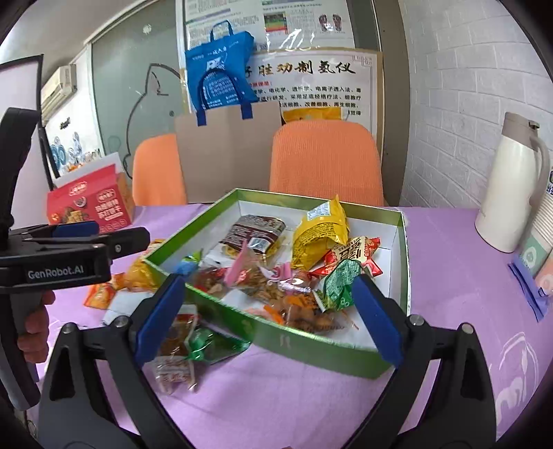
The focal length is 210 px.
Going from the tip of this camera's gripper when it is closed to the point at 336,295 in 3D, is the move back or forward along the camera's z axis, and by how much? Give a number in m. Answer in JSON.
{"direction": "forward", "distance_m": 0.046}

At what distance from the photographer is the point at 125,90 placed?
37.32 inches

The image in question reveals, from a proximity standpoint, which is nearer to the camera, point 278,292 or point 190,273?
point 278,292

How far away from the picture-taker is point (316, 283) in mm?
215

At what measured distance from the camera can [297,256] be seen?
272 millimetres

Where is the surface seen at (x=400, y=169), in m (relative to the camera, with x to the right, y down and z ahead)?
(0.667, -0.240, 0.898)

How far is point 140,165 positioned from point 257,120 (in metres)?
0.631

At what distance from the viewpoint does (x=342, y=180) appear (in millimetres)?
628

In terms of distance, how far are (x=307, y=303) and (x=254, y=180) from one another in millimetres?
668

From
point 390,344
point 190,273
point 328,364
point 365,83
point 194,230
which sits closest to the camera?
point 390,344

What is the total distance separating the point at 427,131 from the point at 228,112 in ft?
2.580

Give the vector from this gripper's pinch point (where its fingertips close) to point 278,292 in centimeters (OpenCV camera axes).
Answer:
(1.0, 4.2, 8.2)

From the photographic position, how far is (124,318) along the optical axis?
64 millimetres

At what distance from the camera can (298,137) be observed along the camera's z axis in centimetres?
63.1

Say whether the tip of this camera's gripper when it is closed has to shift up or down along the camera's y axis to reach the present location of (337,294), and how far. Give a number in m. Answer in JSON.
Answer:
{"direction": "down", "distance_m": 0.033}

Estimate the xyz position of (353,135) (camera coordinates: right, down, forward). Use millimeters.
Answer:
(274, -262, 601)

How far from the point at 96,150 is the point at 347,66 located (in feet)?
5.842

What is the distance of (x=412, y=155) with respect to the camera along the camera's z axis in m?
0.783

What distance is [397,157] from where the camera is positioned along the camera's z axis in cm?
87.2

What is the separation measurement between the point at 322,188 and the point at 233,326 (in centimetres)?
54.0

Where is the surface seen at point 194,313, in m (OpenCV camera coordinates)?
(-0.076, 0.100, 0.196)

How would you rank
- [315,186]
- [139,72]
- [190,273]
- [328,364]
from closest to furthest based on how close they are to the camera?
[328,364] → [190,273] → [315,186] → [139,72]

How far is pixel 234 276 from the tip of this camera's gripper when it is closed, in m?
0.096

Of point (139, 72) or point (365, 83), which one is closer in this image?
point (365, 83)

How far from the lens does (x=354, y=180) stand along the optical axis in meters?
0.621

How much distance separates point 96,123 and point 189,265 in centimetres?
164.3

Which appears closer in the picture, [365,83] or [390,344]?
[390,344]
